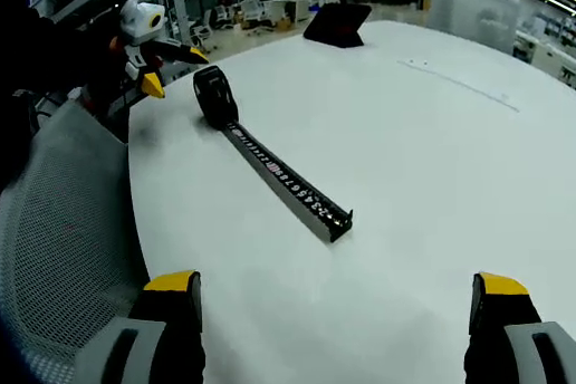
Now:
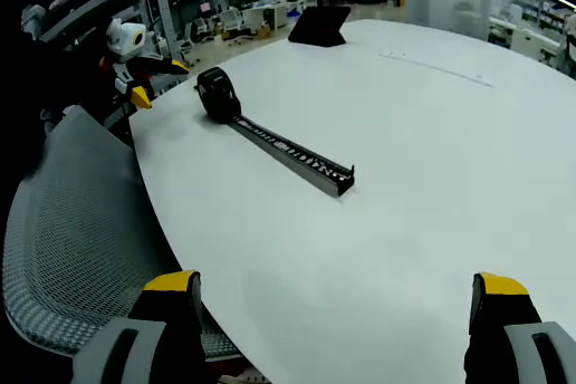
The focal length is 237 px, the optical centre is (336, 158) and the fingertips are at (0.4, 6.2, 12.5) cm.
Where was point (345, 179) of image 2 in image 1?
[340, 224]
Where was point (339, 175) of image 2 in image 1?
[335, 218]
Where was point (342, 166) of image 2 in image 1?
[339, 208]
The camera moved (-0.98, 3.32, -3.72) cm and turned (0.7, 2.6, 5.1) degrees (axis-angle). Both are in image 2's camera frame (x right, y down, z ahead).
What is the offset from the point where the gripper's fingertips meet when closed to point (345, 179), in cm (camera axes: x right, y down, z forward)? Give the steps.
In image 1: (340, 224)
Lens distortion: small
Without the rotation = (340, 224) rotated by (-0.7, -2.6, -5.1) degrees = (335, 227)
Parallax in y = 227 - 179 = 48 px
Pixels from centre = 227 - 158 = 69 px
Depth = (focal length * move down - pixels from centre * move ahead) / parallax = (237 * 3.32 - 69 * (-3.72)) / 48 = (786.84 - (-256.68)) / 48 = 1043.52 / 48 = 21.7 cm
Right of the camera = (x - centre x) * depth / focal length = (345 - 336) * 21.7 / 237 = 0.8 cm
Down from the camera = (y - centre y) * depth / focal length = (179 - 158) * 21.7 / 237 = 1.9 cm
From the fingertips = (right, down, depth) - fingertips = (0.8, 1.9, 21.7) - (0.4, 6.2, 12.5) = (0.4, -4.3, 9.2) cm
Would the fingertips close on that exact spot? no
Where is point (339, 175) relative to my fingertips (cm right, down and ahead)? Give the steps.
In image 1: (335, 218)
Lens distortion: small
Without the rotation = (335, 218) rotated by (-0.7, -2.6, -5.1) degrees = (330, 221)
Parallax in y = 221 - 175 = 46 px
Pixels from centre = 221 - 158 = 63 px
Depth = (focal length * move down - pixels from centre * move ahead) / parallax = (237 * 3.32 - 63 * (-3.72)) / 46 = (786.84 - (-234.36)) / 46 = 1021.2 / 46 = 22.2 cm
Right of the camera = (x - centre x) * depth / focal length = (339 - 336) * 22.2 / 237 = 0.3 cm
Down from the camera = (y - centre y) * depth / focal length = (175 - 158) * 22.2 / 237 = 1.6 cm
From the fingertips = (right, down, depth) - fingertips = (0.3, 1.6, 22.2) - (0.4, 6.2, 12.5) = (-0.1, -4.6, 9.7) cm
Would the fingertips close on that exact spot? no
